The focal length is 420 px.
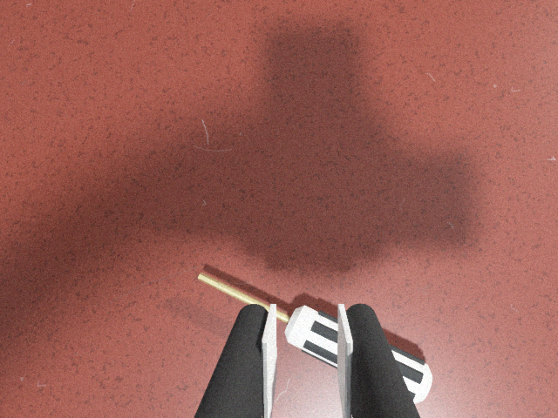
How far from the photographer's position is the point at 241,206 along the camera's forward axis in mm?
210

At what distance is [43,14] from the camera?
0.811 feet

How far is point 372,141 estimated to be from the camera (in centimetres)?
20.6

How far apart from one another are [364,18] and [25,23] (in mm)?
191

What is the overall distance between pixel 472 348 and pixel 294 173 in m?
0.116

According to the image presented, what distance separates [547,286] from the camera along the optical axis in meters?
0.182

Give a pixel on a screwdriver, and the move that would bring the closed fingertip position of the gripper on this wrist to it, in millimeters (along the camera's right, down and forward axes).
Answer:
(323,340), offset (10, 16, 50)

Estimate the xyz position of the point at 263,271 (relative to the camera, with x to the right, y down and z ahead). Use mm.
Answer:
(-7, 30, 202)

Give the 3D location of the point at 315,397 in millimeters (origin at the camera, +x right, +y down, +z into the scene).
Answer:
(17, 85, 188)

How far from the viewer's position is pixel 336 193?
0.204m

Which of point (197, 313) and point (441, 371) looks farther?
point (197, 313)

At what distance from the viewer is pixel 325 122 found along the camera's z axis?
0.212 meters

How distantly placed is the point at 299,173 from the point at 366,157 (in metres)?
0.034

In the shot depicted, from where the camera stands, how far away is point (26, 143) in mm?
233

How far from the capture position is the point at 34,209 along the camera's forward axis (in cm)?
22.5

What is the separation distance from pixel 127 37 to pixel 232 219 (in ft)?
0.394
